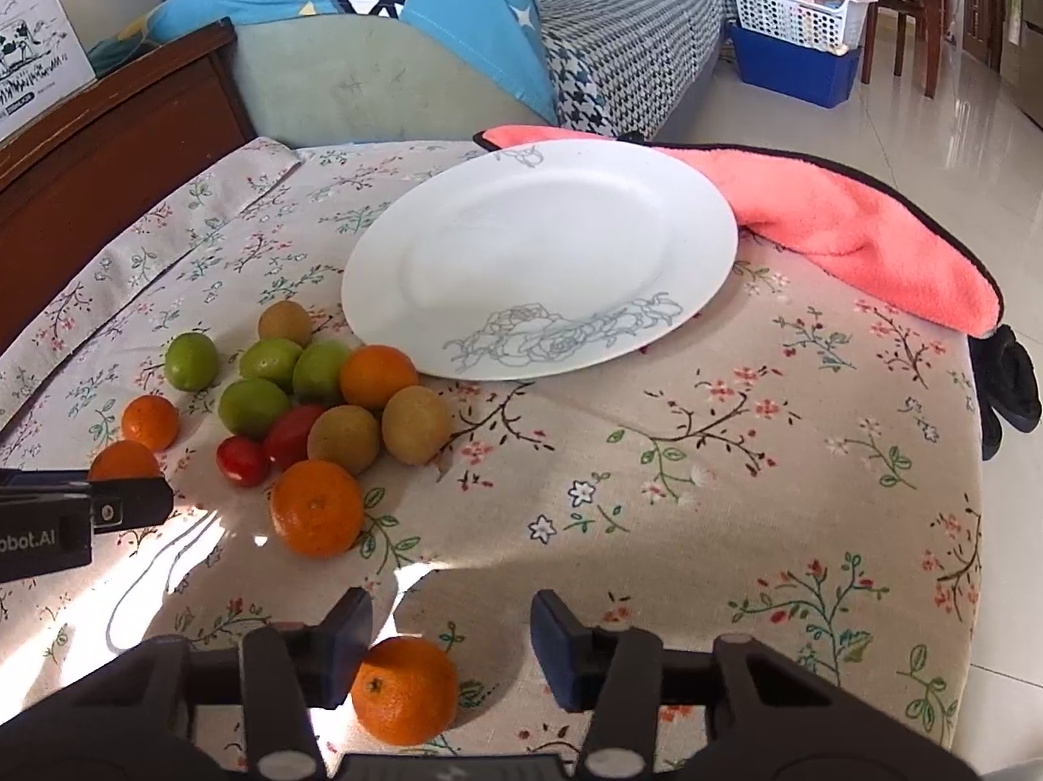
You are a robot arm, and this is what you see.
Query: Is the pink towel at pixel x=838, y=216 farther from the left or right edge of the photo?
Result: left
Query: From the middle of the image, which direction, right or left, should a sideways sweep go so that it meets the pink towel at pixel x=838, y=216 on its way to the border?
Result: right
